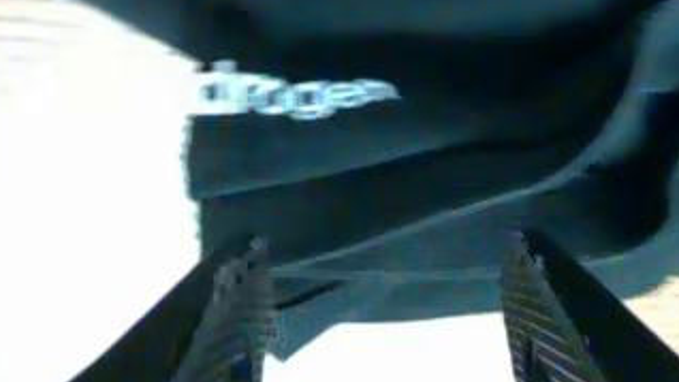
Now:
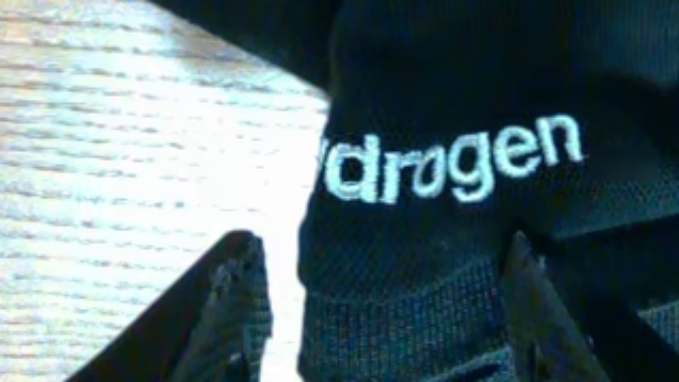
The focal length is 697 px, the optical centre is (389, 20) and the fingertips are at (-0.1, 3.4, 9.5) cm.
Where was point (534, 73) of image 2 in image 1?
[350, 40]
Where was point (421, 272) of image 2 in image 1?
[265, 169]
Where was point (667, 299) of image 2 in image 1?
[447, 208]
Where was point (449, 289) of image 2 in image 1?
[288, 187]
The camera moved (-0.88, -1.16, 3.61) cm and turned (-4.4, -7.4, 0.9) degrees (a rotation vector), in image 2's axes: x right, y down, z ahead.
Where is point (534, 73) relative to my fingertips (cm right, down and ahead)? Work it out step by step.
Same point in image 1: (350, 40)
Lens distortion: small
Without the rotation = (350, 40) rotated by (4.4, 7.4, -0.9) degrees = (440, -14)
Parallax in x = 440 - 534 = -94 px
Pixels from centre = 440 - 389 = 51 px
Depth = (focal length * move right - pixels from centre * move ahead) / parallax = (697 * (-0.88) - 51 * 3.61) / (-94) = (-613.36 - 184.11) / (-94) = -797.47 / (-94) = 8.5 cm
Right of the camera = (x - centre x) * depth / focal length = (534 - 389) * 8.5 / 697 = 1.8 cm
Down from the camera = (y - centre y) * depth / focal length = (73 - 20) * 8.5 / 697 = 0.6 cm
Offset = (right, down, depth) - fingertips = (1.8, 0.6, 8.5) - (-0.1, 3.4, 9.5) = (1.9, -2.8, -1.0) cm
Between the fingers? no
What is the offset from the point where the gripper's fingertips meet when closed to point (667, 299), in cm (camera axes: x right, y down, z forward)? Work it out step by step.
Same point in image 1: (447, 208)
Lens distortion: small
Without the rotation = (447, 208) rotated by (4.4, 7.4, -0.9) degrees = (540, 153)
Parallax in y = 153 - 299 = -146 px
Pixels from centre = 153 - 20 = 133 px
Depth = (focal length * move down - pixels from centre * move ahead) / parallax = (697 * (-1.16) - 133 * 3.61) / (-146) = (-808.52 - 480.13) / (-146) = -1288.65 / (-146) = 8.8 cm
Right of the camera = (x - centre x) * depth / focal length = (667 - 389) * 8.8 / 697 = 3.5 cm
Down from the camera = (y - centre y) * depth / focal length = (299 - 20) * 8.8 / 697 = 3.5 cm
Offset = (right, down, depth) - fingertips = (3.5, 3.5, 8.8) - (-0.1, 3.4, 9.5) = (3.6, 0.1, -0.7) cm
Between the fingers? maybe
